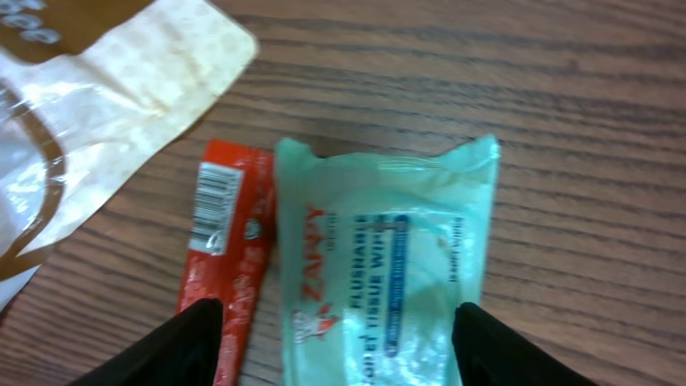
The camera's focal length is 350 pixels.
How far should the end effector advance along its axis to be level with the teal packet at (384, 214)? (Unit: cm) 2.5 centimetres.
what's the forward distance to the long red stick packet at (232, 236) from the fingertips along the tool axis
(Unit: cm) 3.8 centimetres.
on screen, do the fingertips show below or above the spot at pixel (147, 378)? Above.
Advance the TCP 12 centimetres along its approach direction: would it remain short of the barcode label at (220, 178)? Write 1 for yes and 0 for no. 0
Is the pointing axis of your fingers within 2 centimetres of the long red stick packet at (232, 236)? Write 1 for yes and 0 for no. 0
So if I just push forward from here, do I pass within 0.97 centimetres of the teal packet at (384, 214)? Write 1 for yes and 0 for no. 0
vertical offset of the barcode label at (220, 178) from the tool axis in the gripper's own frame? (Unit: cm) 2.1 centimetres up.
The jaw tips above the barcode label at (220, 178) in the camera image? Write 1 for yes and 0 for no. 0.
